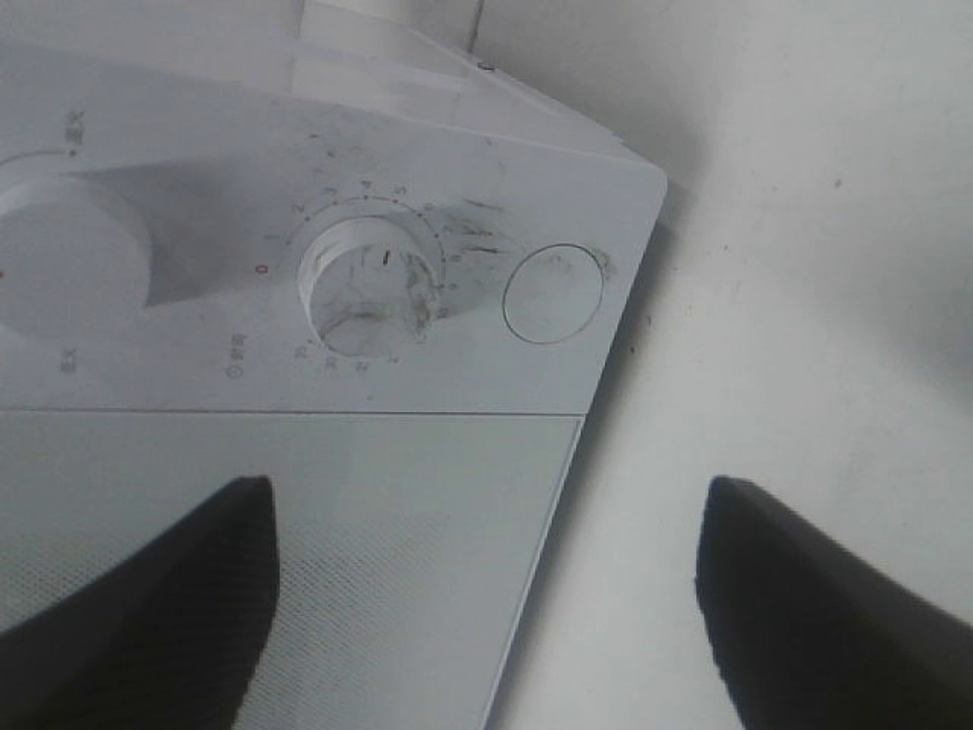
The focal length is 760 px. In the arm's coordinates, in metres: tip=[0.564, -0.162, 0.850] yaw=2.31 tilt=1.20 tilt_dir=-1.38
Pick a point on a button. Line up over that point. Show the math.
Button: pixel (555, 292)
Where the gripper would land: (956, 510)
Gap right in the picture ~ -0.096 m
Gap up in the picture ~ 0.063 m
Picture right, in the arm's axes = (cos(yaw), sin(yaw)) = (cos(2.31), sin(2.31)) = (-0.674, 0.739)
Picture up, in the arm's axes = (-sin(yaw), cos(yaw)) = (-0.739, -0.674)
Move = gap right * picture right + gap up * picture up = -0.096 * (-0.674, 0.739) + 0.063 * (-0.739, -0.674) = (0.018, -0.113) m
Target = tip + move = (0.564, -0.162) + (0.018, -0.113) = (0.582, -0.275) m
Distance to move = sqrt(0.018**2 + (-0.113)**2) = 0.114 m
Lined up before the move (within 0.02 m)? 0.114 >= 0.02, so no
